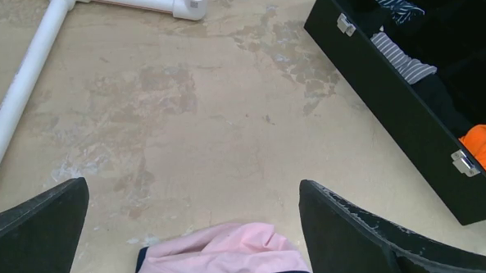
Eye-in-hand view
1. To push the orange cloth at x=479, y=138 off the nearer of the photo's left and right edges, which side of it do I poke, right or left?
left
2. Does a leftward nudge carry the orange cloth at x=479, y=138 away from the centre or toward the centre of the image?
toward the centre
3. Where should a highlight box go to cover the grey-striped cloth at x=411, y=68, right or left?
right
